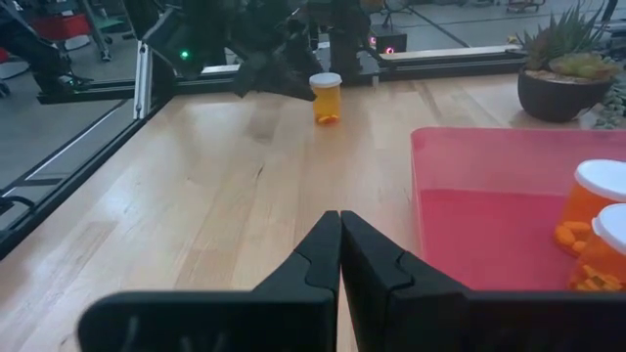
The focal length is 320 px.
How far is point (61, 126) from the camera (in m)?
2.125
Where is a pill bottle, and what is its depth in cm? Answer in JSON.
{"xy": [599, 190], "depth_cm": 21.3}
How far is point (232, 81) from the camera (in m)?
0.603
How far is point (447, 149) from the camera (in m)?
0.299
